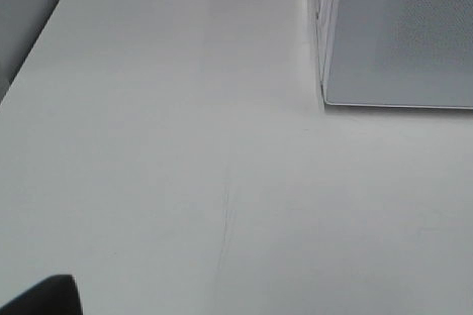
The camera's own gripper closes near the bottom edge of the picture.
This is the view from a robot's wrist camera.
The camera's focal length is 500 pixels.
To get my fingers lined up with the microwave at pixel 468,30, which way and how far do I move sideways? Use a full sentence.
With respect to the gripper tips, the lateral displacement of the microwave at pixel 468,30 is 6.9 inches to the right.
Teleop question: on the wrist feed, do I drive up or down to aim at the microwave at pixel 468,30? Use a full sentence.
The gripper, to aim squarely at the microwave at pixel 468,30, must move in the image up.
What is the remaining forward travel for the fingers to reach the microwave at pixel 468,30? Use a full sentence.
The forward distance from the fingertips along the gripper's axis to the microwave at pixel 468,30 is 15.0 inches.
